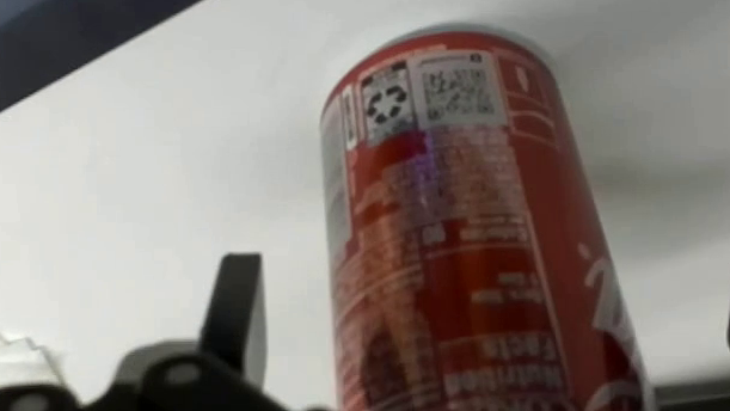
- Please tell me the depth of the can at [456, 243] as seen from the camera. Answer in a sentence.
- The camera is 6.1 inches from the can at [456, 243].
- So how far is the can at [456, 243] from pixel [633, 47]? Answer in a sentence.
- I get 2.9 inches.
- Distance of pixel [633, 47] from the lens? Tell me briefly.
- About 7.7 inches.
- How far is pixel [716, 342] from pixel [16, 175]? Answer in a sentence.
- That's roughly 9.1 inches.
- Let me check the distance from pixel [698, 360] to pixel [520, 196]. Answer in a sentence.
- They're about 7.3 inches apart.
